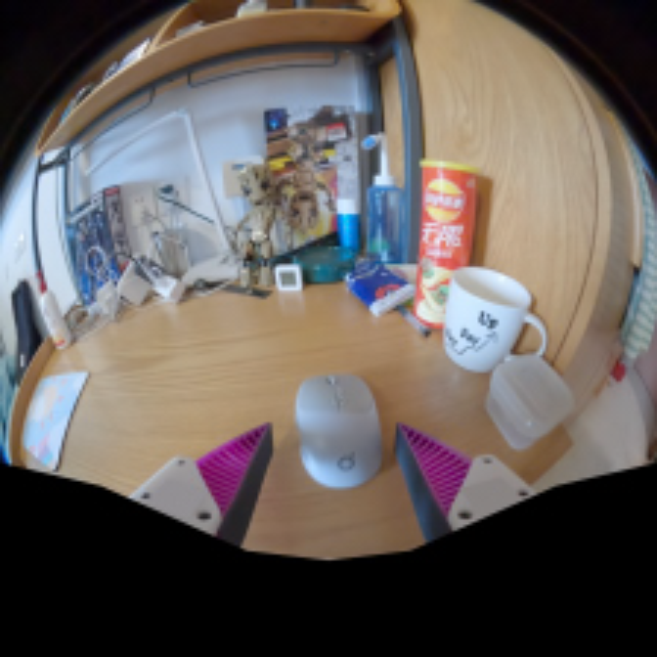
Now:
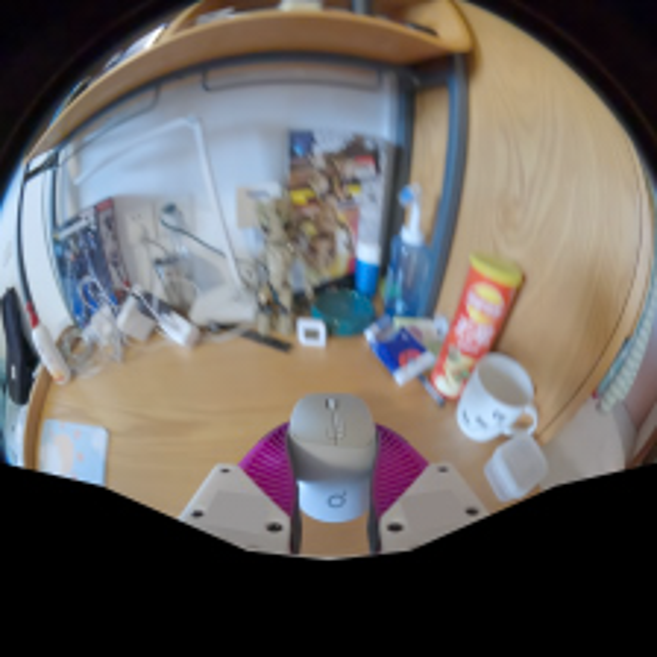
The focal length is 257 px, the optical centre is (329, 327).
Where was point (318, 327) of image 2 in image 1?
[293, 270]
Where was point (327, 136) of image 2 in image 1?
[298, 110]
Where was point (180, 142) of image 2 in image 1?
[175, 133]
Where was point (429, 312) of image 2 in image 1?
[413, 258]
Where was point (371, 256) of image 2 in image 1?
[350, 209]
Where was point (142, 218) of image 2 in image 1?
[144, 200]
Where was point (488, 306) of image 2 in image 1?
[447, 200]
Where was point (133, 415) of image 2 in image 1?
[114, 358]
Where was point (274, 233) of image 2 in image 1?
[254, 194]
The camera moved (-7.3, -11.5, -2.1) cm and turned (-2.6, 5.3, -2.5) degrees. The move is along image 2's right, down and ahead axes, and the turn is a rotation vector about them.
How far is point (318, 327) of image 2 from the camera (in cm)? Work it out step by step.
Match in image 1: (293, 270)
Lens distortion: small
With the camera's turn undone = (293, 270) rotated by (2.6, -5.3, 2.5) degrees = (271, 254)
Shift in y = 254 − 327 = -73 px
Pixels from centre = 254 − 327 = -73 px
Depth = (focal length × move down − pixels from centre × move ahead) ÷ shift = (257 × (-11.5) − (-73) × (-2.1)) ÷ (-73) = (-2955.5 − 153.3) ÷ (-73) = -3108.8 ÷ (-73) = 42.6 cm
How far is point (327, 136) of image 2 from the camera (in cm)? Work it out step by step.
Match in image 1: (298, 110)
Lens distortion: too large to triangulate
Estimated depth ≈ 36.5 cm
